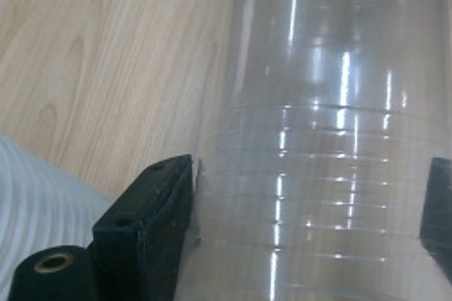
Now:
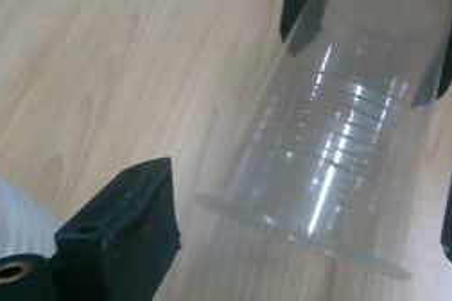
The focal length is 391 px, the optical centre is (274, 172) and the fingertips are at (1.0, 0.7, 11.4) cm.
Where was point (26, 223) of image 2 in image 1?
[22, 175]
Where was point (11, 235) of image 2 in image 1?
[7, 187]
